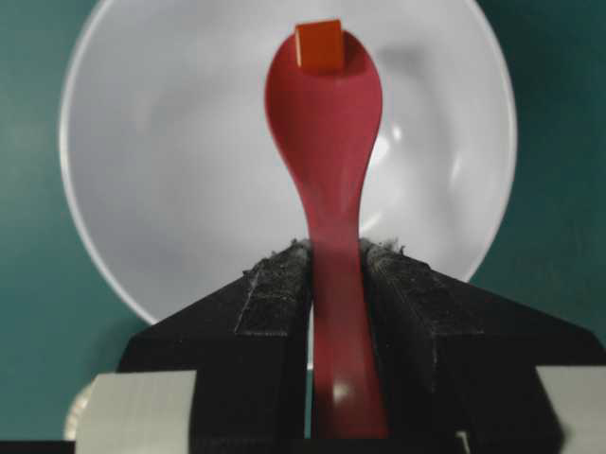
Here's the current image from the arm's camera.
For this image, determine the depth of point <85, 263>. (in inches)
11

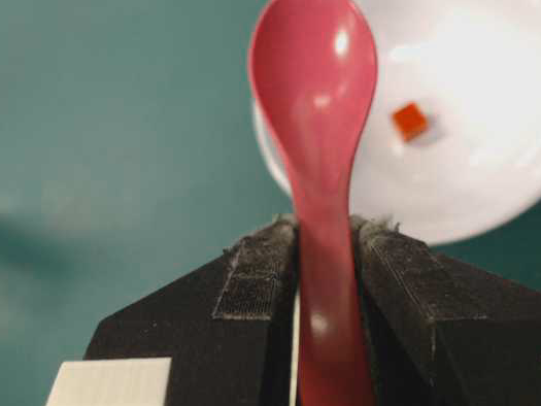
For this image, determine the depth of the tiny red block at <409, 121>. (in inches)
14

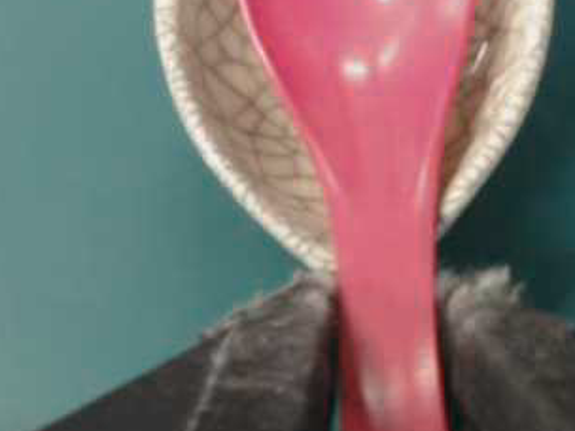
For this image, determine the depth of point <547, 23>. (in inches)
7

